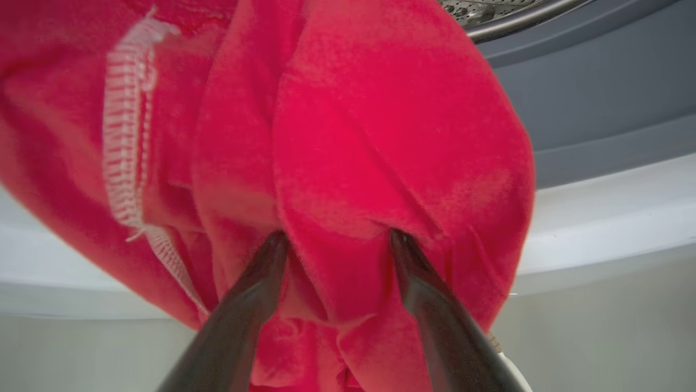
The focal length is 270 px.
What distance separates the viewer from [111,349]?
0.275m

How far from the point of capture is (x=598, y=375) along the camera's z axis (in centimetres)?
34.0

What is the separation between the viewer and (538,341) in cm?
34.9

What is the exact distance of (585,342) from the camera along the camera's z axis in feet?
1.175

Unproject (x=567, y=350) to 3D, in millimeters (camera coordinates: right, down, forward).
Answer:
(302, 221, 349)

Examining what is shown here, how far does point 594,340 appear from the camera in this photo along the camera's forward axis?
1.187 feet

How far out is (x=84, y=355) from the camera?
0.878ft

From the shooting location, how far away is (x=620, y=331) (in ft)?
1.225

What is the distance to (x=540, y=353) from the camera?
1.123ft

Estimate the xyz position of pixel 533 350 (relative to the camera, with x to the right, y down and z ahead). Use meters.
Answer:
(0.248, 0.214, 0.342)

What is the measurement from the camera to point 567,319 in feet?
1.214
